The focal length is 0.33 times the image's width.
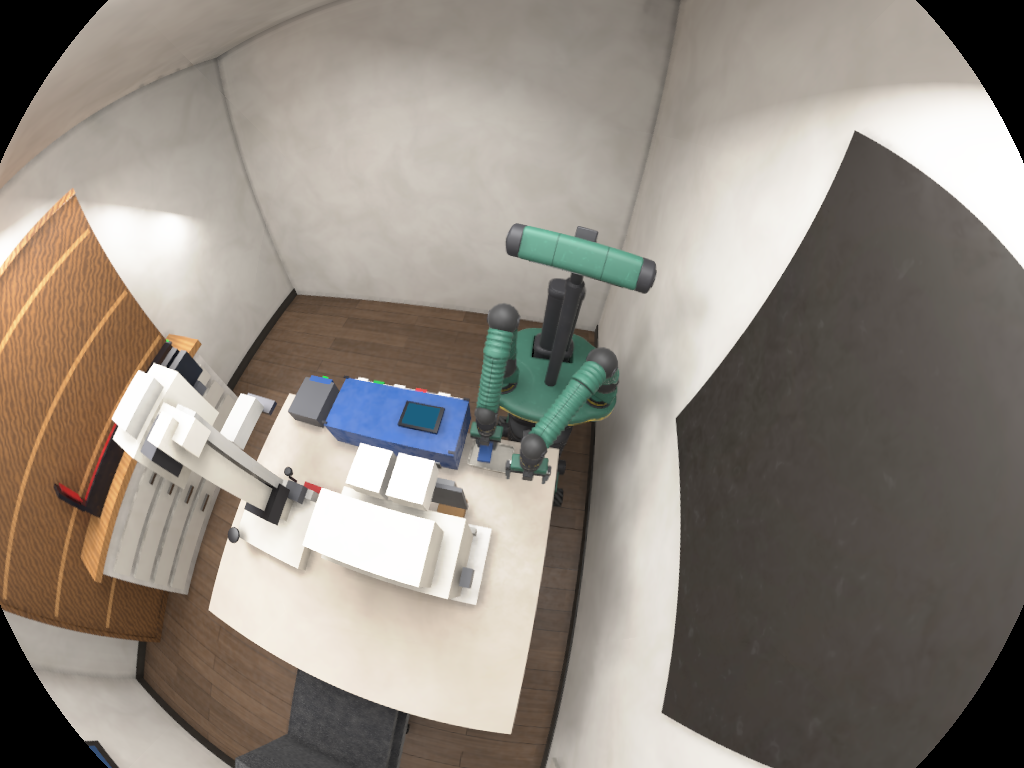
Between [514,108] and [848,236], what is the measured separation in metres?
1.872

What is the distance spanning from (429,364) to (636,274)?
2.057 meters

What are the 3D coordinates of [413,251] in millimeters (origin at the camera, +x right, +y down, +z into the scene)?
(-789, -1061, 2473)

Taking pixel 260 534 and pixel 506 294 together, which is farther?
pixel 506 294

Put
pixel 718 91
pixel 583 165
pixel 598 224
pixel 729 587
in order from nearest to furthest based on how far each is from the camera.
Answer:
pixel 729 587 < pixel 718 91 < pixel 583 165 < pixel 598 224

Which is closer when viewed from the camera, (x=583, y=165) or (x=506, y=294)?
(x=583, y=165)

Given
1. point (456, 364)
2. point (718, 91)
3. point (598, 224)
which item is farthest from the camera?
point (456, 364)

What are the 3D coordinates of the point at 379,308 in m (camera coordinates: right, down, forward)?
(-1.245, -0.709, 2.938)

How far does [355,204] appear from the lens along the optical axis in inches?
84.26

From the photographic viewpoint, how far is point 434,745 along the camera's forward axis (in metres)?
1.074

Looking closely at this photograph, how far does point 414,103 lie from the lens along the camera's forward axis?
1.486m

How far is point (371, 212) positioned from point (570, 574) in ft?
9.405

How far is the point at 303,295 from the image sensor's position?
3052 millimetres

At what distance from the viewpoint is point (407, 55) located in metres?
1.212

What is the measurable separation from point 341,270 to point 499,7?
2.506m

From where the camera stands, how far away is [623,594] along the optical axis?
3.392 ft

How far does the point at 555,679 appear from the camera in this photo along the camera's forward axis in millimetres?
1377

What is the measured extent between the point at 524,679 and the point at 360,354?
2.644 metres

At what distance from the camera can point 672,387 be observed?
3.461 feet

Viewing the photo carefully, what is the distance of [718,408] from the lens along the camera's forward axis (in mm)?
704

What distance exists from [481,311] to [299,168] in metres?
2.019

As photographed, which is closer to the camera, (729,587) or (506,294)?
(729,587)

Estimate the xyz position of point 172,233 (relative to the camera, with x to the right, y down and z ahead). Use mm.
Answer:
(-2442, -1083, 1344)
